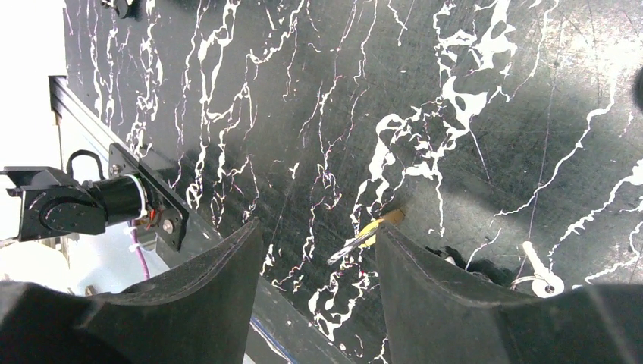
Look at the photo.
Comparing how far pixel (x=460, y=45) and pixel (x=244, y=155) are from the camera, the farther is pixel (x=244, y=155).
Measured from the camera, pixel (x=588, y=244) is 7.0 inches away.
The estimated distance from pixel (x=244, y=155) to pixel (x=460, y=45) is 8.4 inches.
